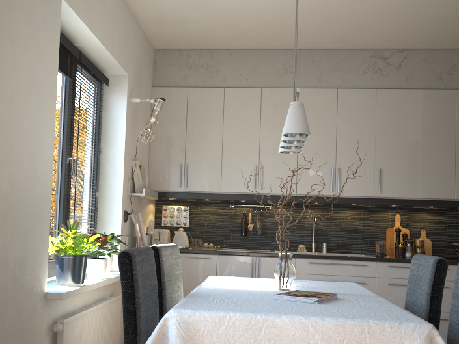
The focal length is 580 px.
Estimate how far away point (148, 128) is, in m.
4.643
